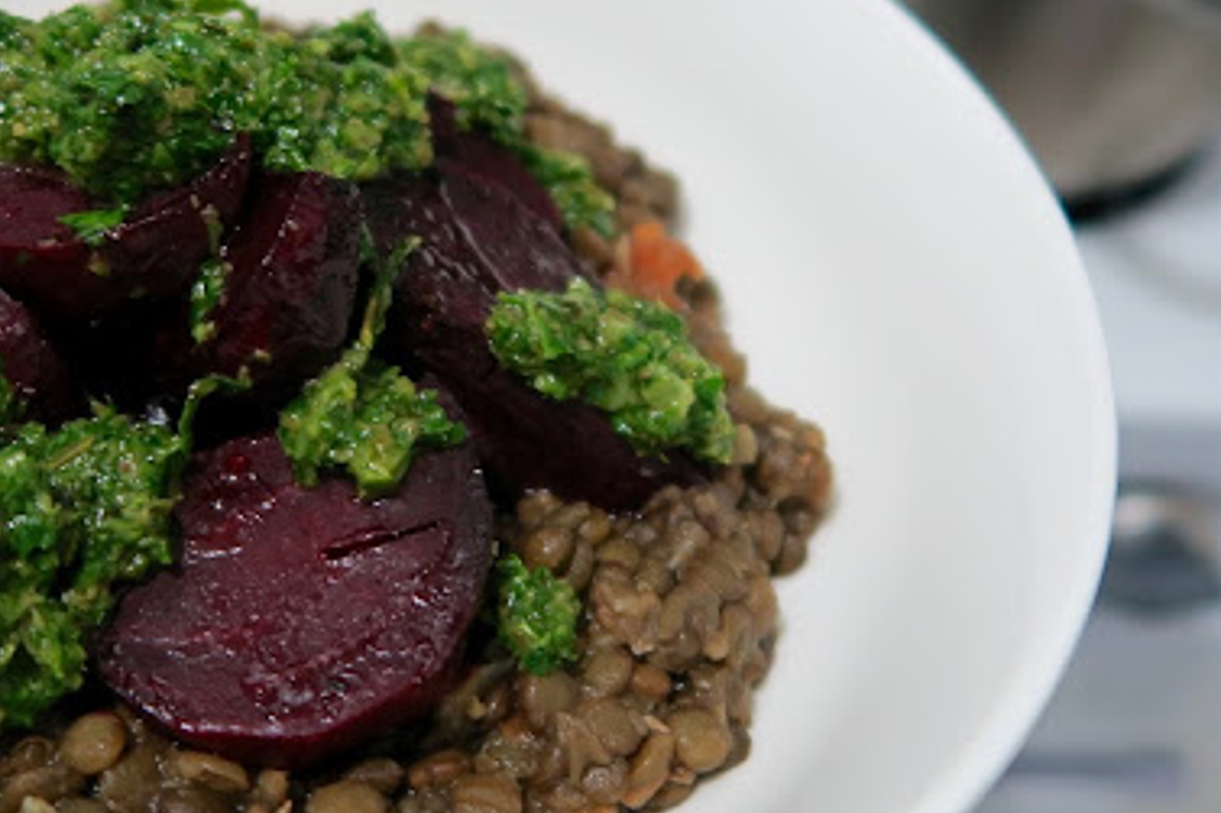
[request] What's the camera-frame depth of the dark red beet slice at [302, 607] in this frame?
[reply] 28.1 centimetres.
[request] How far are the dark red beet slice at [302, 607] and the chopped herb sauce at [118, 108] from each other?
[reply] 7.0 centimetres.
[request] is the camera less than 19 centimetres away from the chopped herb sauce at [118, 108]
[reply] No.
